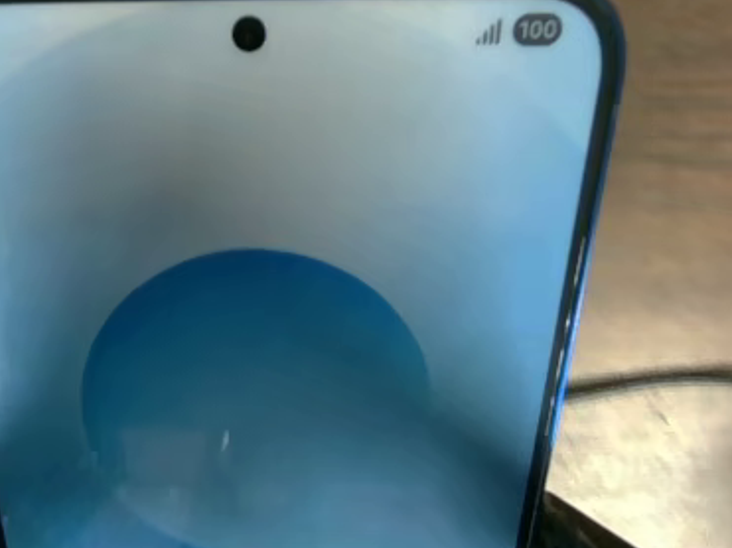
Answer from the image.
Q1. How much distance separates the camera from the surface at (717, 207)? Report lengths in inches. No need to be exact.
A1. 11 inches

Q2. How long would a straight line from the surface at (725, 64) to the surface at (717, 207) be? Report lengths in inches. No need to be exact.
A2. 2 inches

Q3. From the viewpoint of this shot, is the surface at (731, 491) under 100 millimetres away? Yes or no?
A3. No

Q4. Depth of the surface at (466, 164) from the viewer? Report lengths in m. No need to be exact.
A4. 0.08 metres

